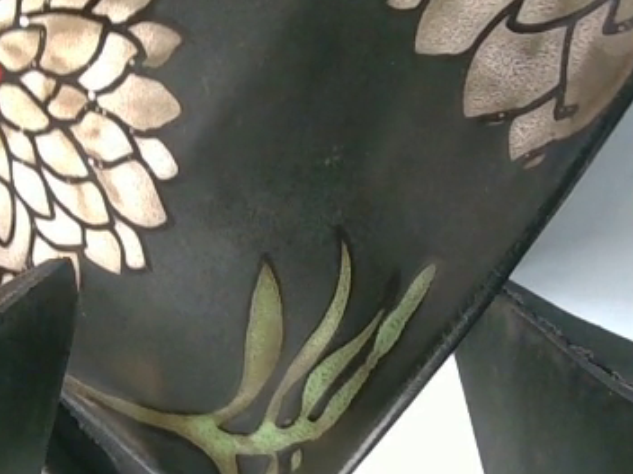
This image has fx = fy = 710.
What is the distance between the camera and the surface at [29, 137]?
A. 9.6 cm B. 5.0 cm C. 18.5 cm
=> C. 18.5 cm
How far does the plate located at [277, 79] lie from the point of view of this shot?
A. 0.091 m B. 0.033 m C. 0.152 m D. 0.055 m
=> C. 0.152 m
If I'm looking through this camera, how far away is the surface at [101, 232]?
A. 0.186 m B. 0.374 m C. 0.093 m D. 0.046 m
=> A. 0.186 m
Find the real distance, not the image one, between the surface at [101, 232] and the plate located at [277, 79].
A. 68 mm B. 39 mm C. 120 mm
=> A. 68 mm
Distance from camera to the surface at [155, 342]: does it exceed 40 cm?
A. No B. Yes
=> A. No
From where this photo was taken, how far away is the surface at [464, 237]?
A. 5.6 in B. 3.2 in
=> A. 5.6 in
